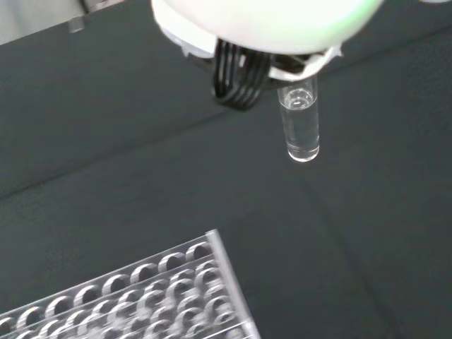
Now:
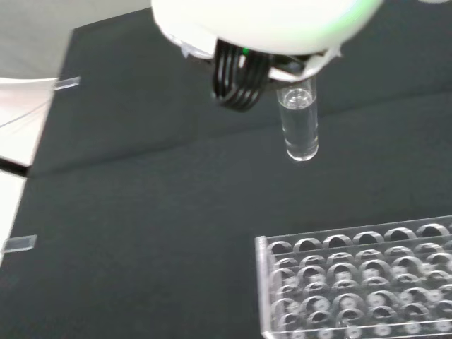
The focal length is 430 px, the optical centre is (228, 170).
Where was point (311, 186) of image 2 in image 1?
[21, 260]
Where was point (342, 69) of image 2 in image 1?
[60, 131]
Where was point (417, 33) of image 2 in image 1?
[129, 89]
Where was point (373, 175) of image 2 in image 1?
[80, 236]
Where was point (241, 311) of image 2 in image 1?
out of view
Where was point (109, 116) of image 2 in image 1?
out of view
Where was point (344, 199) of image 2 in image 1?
[51, 267]
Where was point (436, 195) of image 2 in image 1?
[134, 244]
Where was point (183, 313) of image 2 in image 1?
out of view
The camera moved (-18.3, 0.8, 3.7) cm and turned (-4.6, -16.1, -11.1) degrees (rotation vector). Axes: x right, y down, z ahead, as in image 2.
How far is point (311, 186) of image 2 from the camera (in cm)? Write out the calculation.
Match in image 1: (21, 260)
Lens distortion: small
With the camera's turn undone = (21, 260) rotated by (4.6, 16.1, 11.1) degrees = (147, 192)
Disparity in x = 147 - 311 = -164 px
Pixels from centre = 147 - 228 = -81 px
Depth = (focal length · move right - pixels from centre · move ahead) / disparity = (430 · (-18.3) - (-81) · 3.7) / (-164) = (-7869 - (-299.7)) / (-164) = -7569.3 / (-164) = 46.2 cm
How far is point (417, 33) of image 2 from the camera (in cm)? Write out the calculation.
Match in image 1: (129, 89)
Lens distortion: small
With the camera's turn undone = (129, 89) rotated by (4.6, 16.1, 11.1) degrees = (271, 49)
Disparity in x = 271 - 417 = -146 px
Pixels from centre = 271 - 228 = 43 px
Depth = (focal length · move right - pixels from centre · move ahead) / disparity = (430 · (-18.3) - 43 · 3.7) / (-146) = (-7869 - 159.1) / (-146) = -8028.1 / (-146) = 55.0 cm
